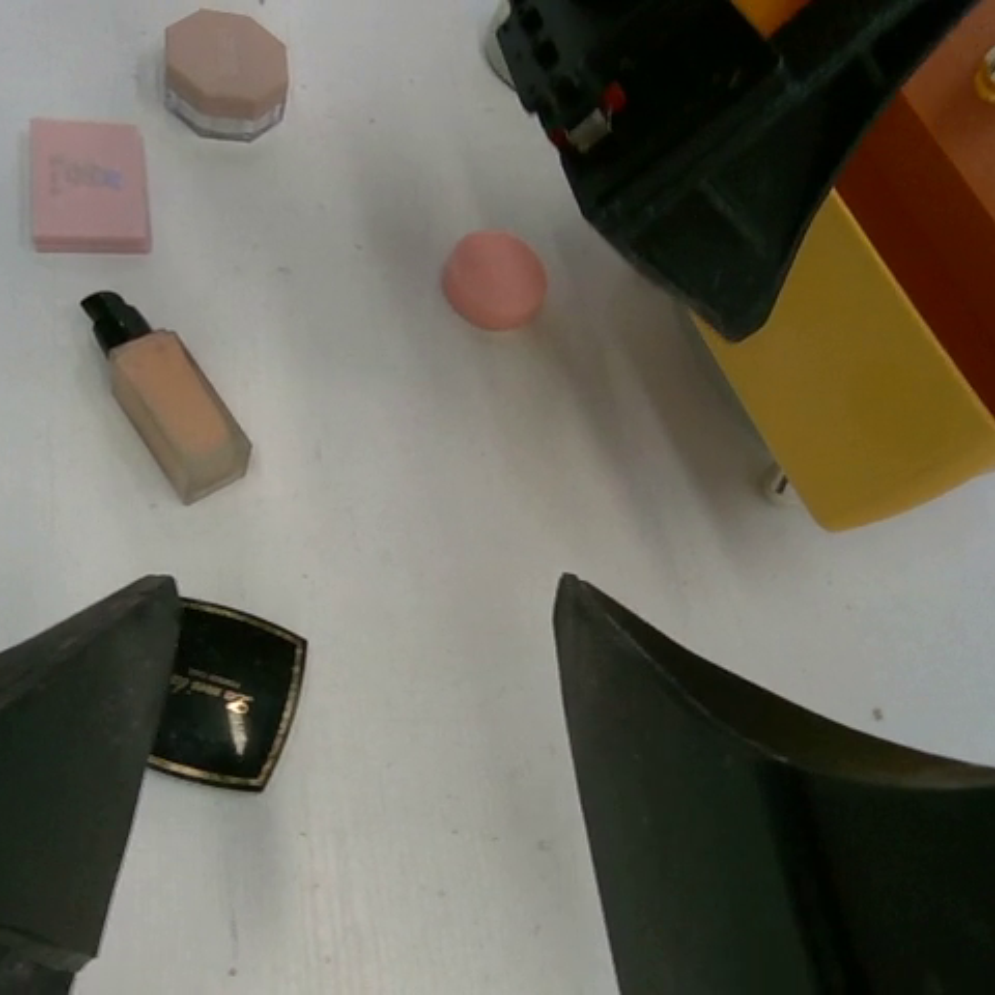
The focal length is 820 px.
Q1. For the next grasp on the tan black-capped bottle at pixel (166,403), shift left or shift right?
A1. Left.

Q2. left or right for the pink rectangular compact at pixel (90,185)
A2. Left.

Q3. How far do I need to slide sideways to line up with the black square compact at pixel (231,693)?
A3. Left 2.3 inches.

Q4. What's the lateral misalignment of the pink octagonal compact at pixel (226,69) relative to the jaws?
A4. Left 3.4 inches.

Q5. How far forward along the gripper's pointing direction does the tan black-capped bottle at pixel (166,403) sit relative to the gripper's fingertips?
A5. 6.5 inches.

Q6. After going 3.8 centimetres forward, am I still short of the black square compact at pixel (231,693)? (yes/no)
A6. Yes.

